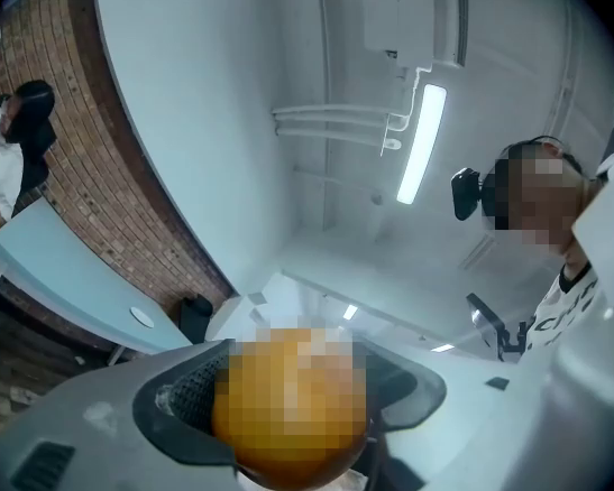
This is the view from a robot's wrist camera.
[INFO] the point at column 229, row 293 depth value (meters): 2.092
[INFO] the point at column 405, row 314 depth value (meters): 1.975
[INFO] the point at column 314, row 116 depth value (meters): 1.441
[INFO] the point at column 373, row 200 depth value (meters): 1.913
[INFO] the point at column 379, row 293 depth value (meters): 2.188
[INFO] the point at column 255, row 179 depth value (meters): 1.735
